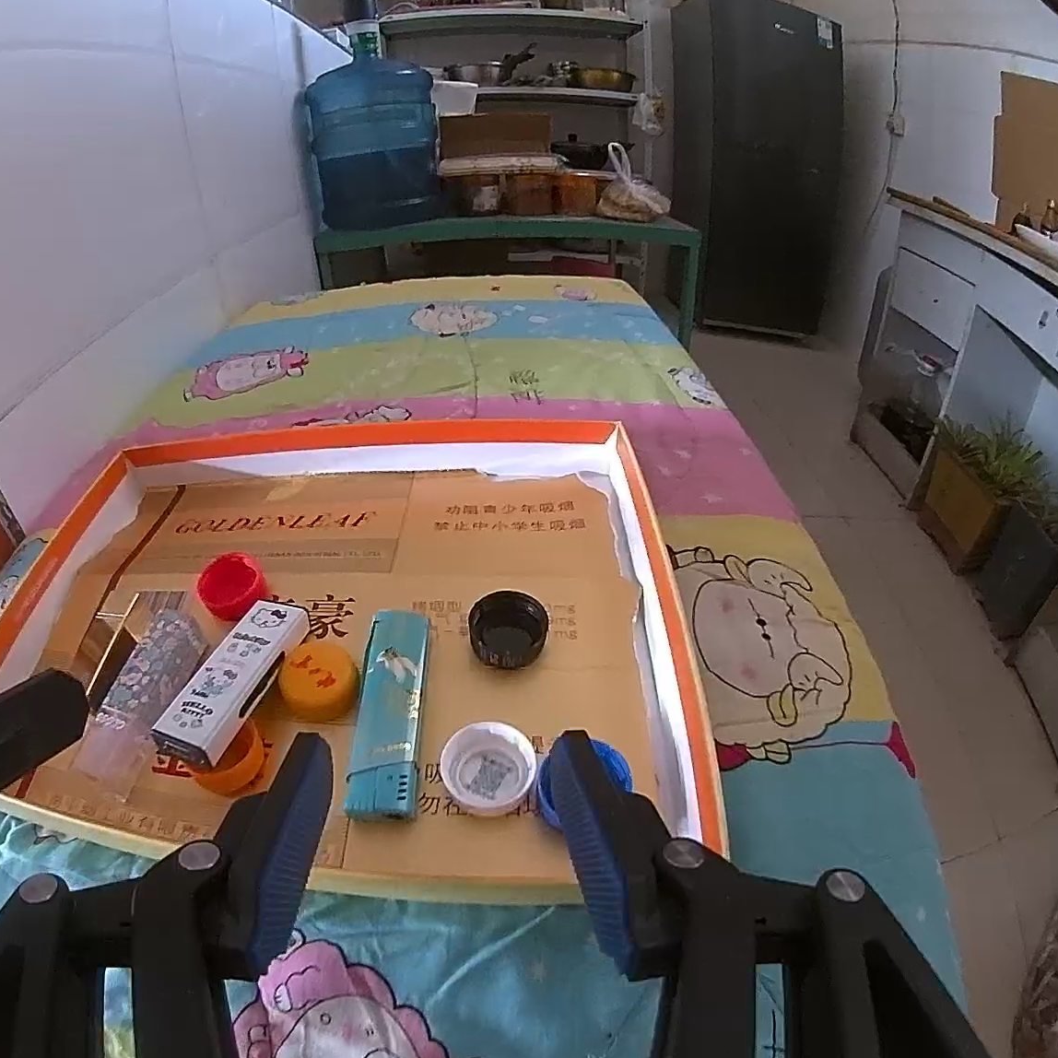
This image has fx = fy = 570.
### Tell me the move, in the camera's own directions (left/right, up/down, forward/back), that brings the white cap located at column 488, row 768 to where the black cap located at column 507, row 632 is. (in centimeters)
0.9 cm right, then 4.2 cm up, then 3.5 cm forward

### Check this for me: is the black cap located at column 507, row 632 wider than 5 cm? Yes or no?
no

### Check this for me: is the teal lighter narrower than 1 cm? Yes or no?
no

